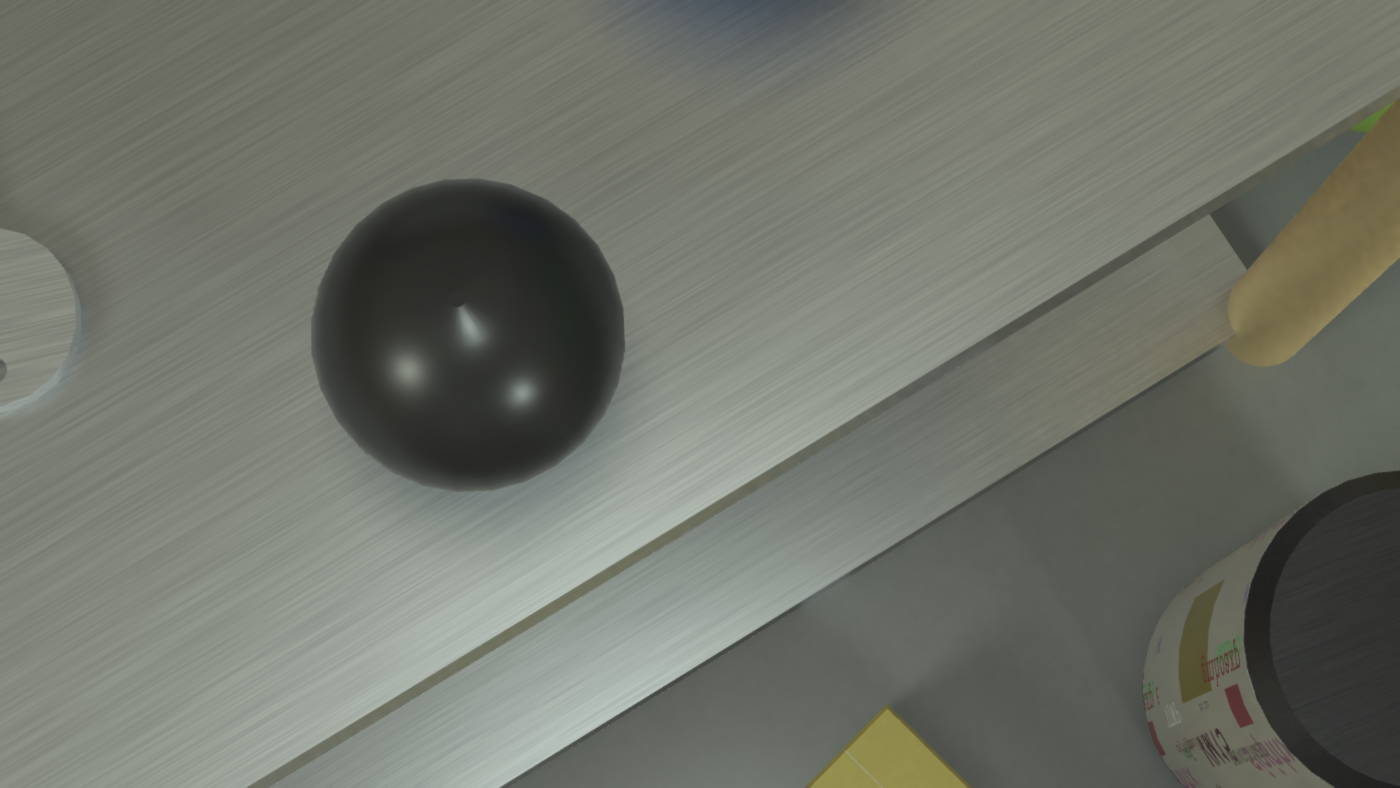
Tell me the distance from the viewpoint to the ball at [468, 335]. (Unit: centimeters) 34.6
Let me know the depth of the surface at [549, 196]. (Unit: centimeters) 39.3
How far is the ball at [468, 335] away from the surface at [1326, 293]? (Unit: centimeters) 28.3
